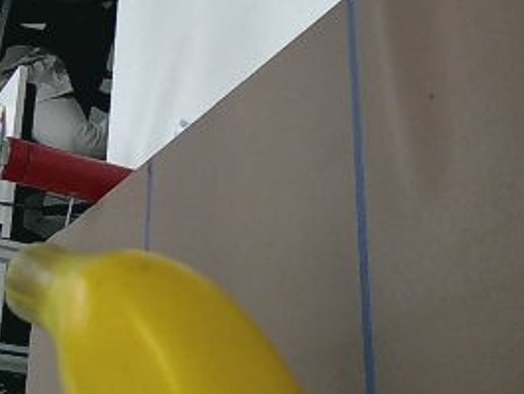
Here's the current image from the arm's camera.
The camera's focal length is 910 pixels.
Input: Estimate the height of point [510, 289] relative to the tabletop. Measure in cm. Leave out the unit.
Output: 0.0
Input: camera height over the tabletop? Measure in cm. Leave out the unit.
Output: 45.0
